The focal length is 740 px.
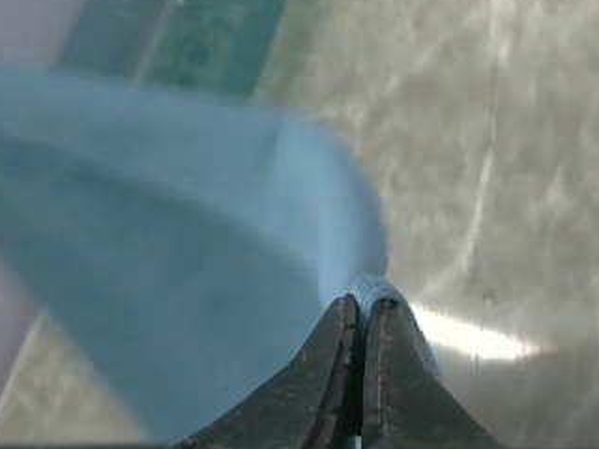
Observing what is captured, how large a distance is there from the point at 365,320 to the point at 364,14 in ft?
2.088

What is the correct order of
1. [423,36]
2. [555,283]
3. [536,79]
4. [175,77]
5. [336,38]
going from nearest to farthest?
[555,283]
[536,79]
[423,36]
[336,38]
[175,77]

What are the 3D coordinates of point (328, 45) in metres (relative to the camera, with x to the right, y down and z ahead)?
(0.030, -0.178, 0.735)

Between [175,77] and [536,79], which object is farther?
[175,77]

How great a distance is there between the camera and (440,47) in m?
0.656

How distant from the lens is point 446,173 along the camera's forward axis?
0.613 metres

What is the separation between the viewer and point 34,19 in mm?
836

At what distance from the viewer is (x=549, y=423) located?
503 mm

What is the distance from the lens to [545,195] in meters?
0.556

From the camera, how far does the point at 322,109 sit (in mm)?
713

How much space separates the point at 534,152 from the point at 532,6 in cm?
13.8

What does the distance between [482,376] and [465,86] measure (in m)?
0.251

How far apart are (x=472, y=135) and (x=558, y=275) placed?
0.480ft

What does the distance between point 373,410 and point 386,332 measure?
3.2 centimetres

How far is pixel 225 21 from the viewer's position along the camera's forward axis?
2.711ft

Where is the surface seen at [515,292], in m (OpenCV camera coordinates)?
(0.164, 0.052, 0.546)

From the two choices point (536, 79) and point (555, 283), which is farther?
point (536, 79)

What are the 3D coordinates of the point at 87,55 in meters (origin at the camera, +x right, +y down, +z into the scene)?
(-0.237, -0.191, 0.862)

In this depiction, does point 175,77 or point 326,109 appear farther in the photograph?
point 175,77

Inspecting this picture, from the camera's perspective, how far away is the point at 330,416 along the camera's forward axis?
0.087m

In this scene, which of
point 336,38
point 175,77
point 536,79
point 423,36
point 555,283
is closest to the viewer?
point 555,283

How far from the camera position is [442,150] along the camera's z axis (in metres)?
0.622

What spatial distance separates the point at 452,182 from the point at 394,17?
19.0cm
